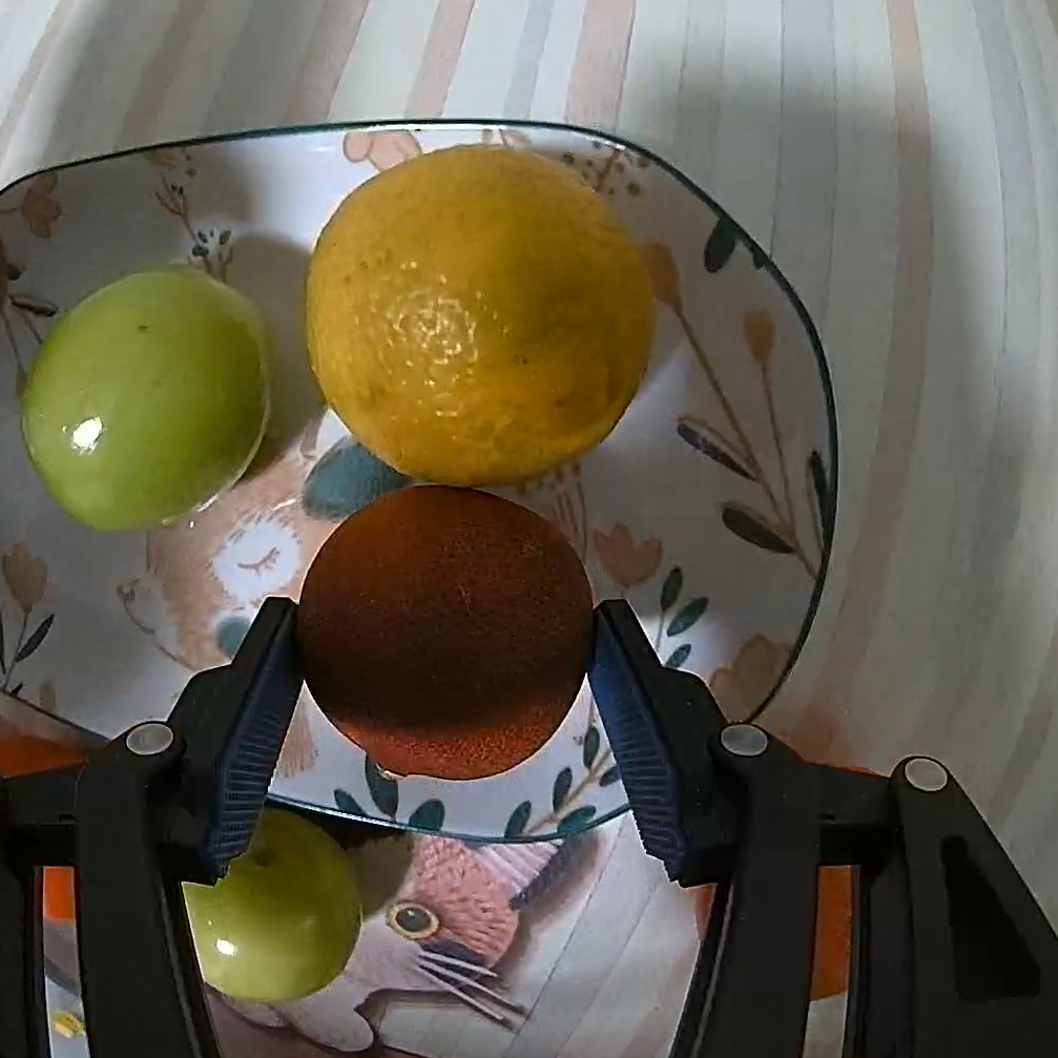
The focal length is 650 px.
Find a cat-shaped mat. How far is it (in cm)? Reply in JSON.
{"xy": [439, 911], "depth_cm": 15.6}
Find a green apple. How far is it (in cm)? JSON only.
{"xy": [147, 396], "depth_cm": 11.6}
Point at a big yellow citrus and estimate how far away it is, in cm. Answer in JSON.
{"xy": [481, 312], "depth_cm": 9.2}
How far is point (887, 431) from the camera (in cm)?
13.8
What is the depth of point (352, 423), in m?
0.110
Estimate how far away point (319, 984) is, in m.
0.123
